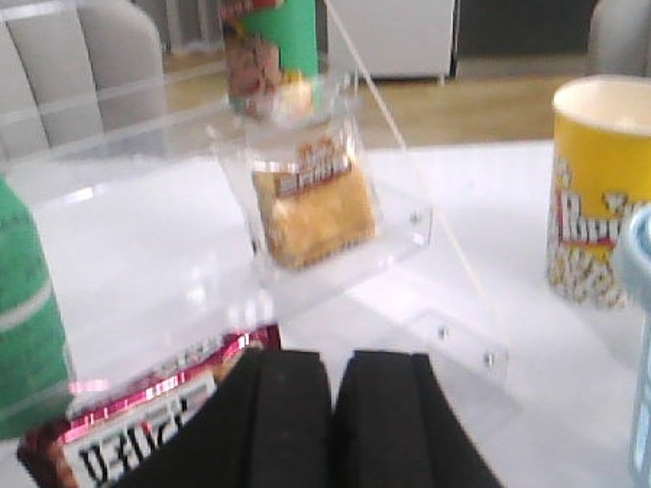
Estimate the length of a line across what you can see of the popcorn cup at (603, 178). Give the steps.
Physical span ≈ 19.4 cm
Edges: (554, 290), (648, 79)
Span in the image = √((648 - 554)² + (290 - 79)²) = 231 px
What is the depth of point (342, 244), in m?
0.493
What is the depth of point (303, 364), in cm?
11.1
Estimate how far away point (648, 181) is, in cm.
53.2
